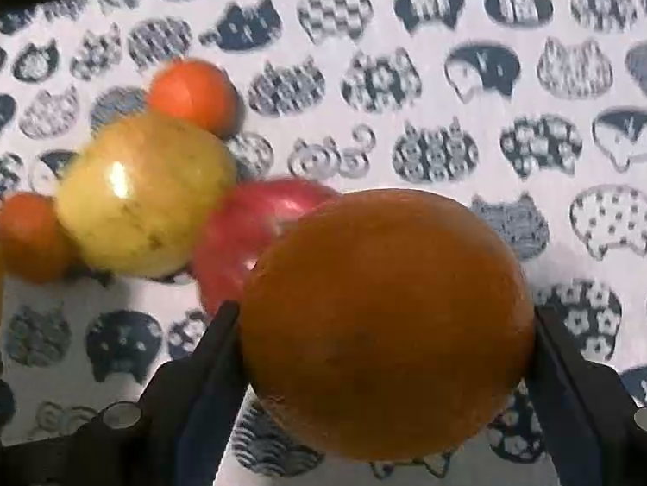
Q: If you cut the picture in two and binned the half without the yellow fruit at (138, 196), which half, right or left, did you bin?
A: Right
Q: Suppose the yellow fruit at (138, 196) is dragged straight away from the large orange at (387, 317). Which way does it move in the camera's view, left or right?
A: Left
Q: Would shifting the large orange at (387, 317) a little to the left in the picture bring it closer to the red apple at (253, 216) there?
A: Yes
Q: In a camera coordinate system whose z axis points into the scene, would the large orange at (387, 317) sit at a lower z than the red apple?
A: Yes
